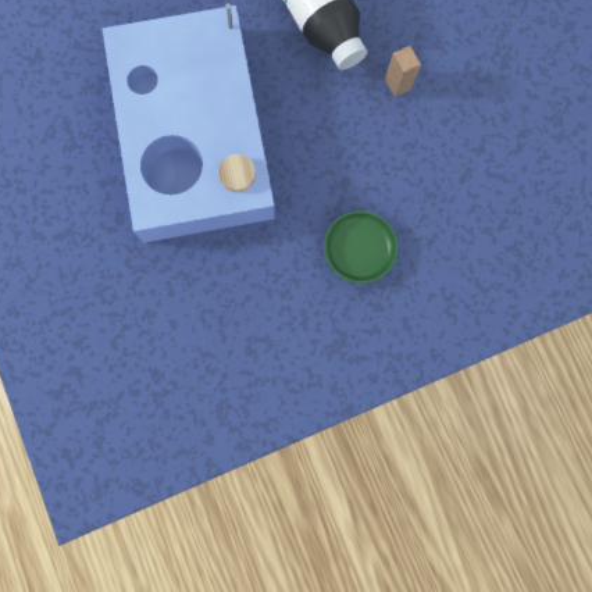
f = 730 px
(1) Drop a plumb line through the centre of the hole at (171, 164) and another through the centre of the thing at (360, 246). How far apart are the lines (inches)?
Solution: 7
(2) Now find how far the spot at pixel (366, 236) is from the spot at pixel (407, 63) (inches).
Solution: 6
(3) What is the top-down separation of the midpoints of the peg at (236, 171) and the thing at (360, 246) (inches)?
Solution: 5
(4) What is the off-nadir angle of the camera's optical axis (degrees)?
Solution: 8
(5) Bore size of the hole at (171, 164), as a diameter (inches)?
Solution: 2
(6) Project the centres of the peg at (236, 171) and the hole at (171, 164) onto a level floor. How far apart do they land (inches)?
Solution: 2
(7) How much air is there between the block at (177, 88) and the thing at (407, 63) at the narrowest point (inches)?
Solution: 5
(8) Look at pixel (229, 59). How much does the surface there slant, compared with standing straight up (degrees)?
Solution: 90
